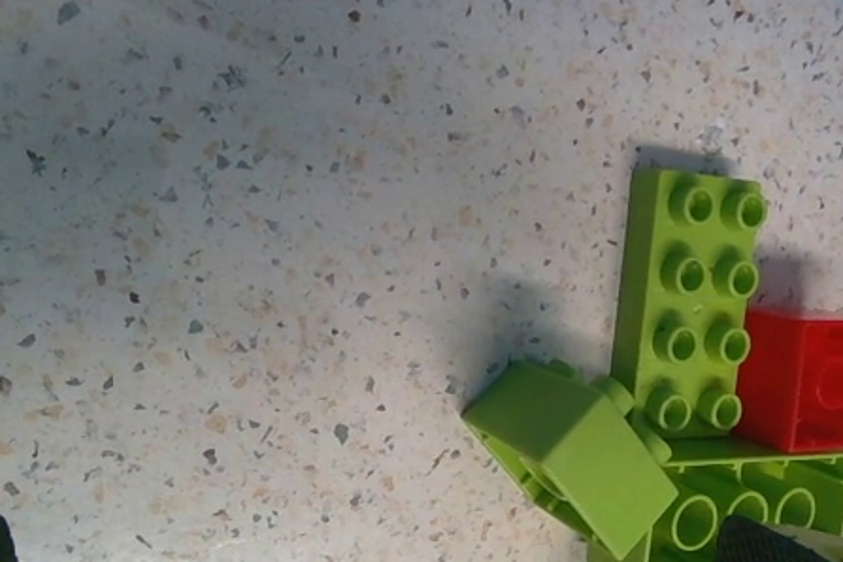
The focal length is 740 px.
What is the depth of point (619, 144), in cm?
17.3
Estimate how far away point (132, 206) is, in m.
0.137
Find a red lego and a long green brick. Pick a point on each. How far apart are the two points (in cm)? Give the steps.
Red lego: at (817, 370), depth ≈ 17.3 cm
Long green brick: at (725, 478), depth ≈ 17.5 cm
Difference in the image plane ≈ 3.4 cm
Depth difference = 17.5 - 17.3 = 0.2 cm
Total distance = √(difference in the image plane² + depth difference²) = √(3.4² + 0.2²) = 3.4 cm
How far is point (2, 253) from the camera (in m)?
0.130
